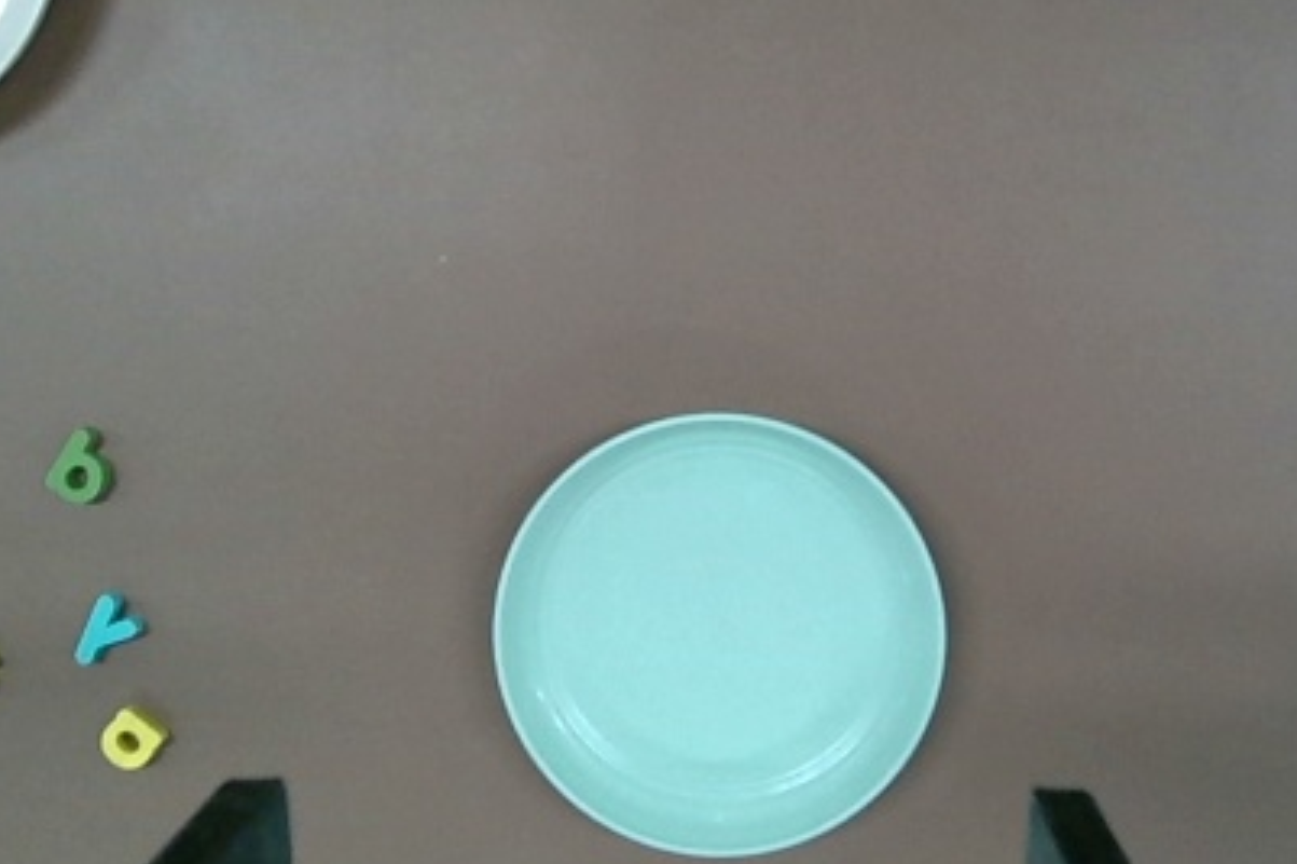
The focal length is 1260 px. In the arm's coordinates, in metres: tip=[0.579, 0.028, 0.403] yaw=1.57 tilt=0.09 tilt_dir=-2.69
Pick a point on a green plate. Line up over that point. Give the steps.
Green plate: pixel (716, 632)
Going straight down, the gripper lands at: (755, 464)
Gap right in the picture ≈ -0.019 m
Gap up in the picture ≈ -0.076 m
Picture right, in the arm's axes = (cos(yaw), sin(yaw)) = (cos(1.57), sin(1.57)) = (0.001, 1.000)
Picture up, in the arm's axes = (-sin(yaw), cos(yaw)) = (-1.000, 0.001)
Move = gap right * picture right + gap up * picture up = -0.019 * (0.001, 1.000) + (-0.076) * (-1.000, 0.001) = (0.076, -0.019) m
Target = tip + move = (0.579, 0.028) + (0.076, -0.019) = (0.655, 0.009) m
Distance to move = sqrt(0.076^2 + (-0.019)^2) = 0.078 m
Already lined up (within 0.02 m)? 0.078 >= 0.02, so no
